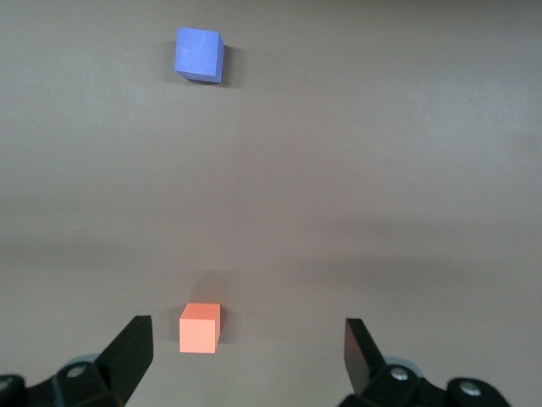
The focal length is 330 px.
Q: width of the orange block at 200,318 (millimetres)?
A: 68 mm or so.
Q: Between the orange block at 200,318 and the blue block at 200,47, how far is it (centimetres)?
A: approx 43.3 cm
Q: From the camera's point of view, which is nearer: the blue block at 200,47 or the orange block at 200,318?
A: Pretty sure it's the blue block.
